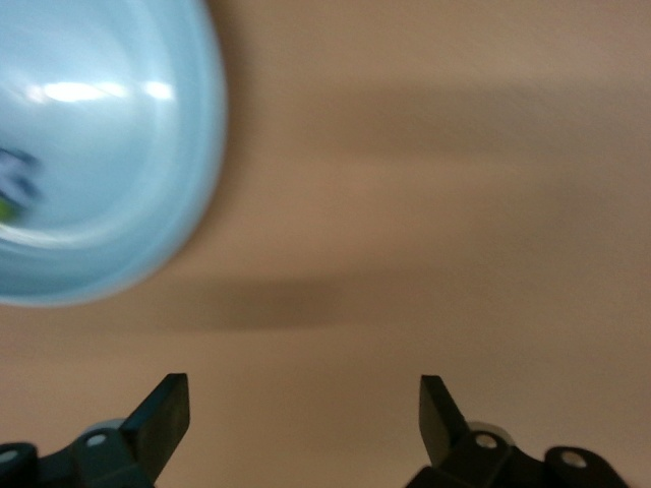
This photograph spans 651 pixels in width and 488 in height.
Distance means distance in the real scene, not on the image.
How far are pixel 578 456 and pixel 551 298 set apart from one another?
15.4 cm

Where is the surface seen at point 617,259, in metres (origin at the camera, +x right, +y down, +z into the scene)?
(0.165, 0.006, 0.223)

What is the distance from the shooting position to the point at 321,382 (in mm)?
247

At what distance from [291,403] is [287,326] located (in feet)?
0.185

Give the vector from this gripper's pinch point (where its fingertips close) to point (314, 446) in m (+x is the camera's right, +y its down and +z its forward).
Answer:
(0.001, 0.072, 0.101)

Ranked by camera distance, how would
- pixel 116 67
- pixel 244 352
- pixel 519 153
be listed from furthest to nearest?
pixel 244 352, pixel 519 153, pixel 116 67

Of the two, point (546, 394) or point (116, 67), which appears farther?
point (546, 394)

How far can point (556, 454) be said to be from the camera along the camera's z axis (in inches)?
3.86

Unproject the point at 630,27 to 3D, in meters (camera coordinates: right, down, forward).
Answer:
(0.140, -0.103, 0.183)

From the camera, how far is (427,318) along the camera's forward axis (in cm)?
23.3

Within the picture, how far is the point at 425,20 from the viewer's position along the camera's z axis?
17.9 cm

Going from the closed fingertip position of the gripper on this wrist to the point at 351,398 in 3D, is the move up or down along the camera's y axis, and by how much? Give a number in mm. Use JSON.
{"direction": "down", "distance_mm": 34}

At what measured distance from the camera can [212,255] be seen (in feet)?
0.709

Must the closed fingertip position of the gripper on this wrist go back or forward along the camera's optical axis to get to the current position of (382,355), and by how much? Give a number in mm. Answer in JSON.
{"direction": "forward", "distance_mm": 77}

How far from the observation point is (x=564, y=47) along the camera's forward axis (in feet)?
0.606

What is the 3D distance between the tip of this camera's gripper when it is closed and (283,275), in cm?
7.5

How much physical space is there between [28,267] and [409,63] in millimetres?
217

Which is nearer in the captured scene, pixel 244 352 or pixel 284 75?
pixel 284 75

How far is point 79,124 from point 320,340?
6.66 inches

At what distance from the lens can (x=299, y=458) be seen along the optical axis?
268 millimetres

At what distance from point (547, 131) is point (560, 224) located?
0.169 feet

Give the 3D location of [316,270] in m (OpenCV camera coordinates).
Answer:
(-0.007, 0.013, 0.221)

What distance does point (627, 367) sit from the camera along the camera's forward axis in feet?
0.818

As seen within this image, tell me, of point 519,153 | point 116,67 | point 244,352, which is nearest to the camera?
point 116,67

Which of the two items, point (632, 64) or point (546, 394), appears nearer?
point (632, 64)

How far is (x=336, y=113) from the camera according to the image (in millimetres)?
192

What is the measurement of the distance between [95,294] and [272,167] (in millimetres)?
108
